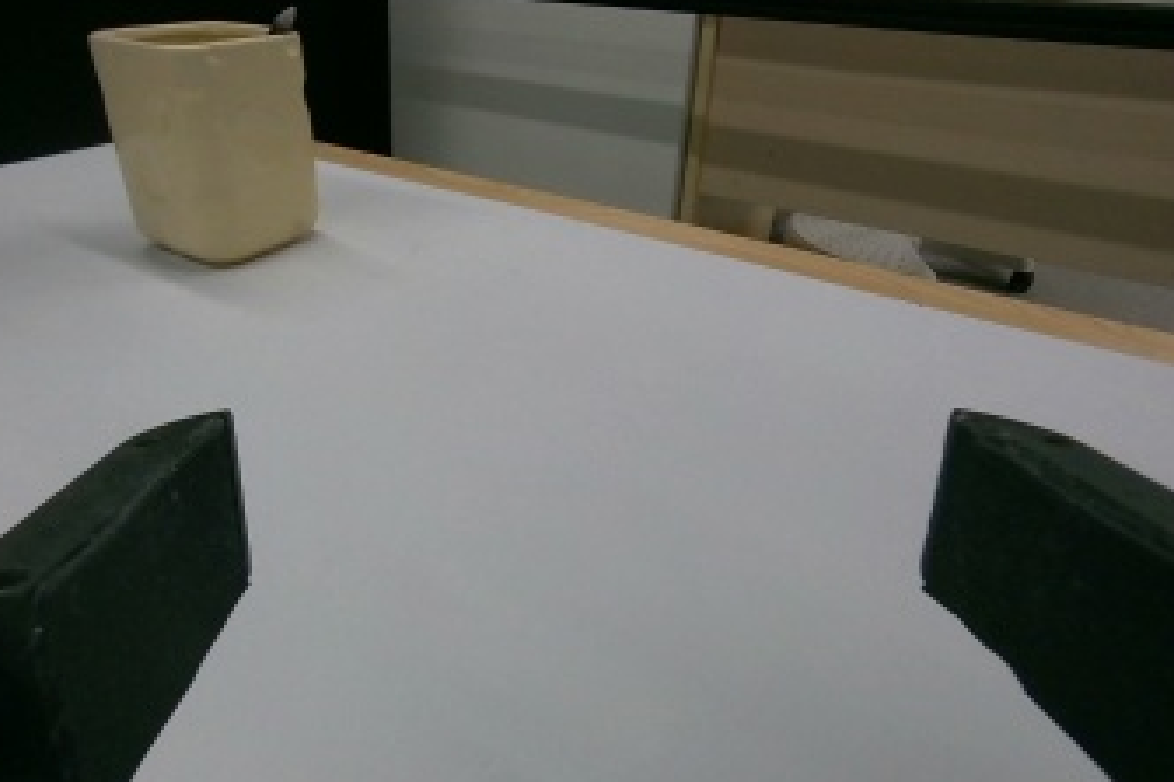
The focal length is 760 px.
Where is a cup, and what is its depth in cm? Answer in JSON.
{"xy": [197, 78], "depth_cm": 35.2}
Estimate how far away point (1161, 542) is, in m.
0.062
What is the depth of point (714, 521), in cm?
23.7
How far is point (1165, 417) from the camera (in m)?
0.292
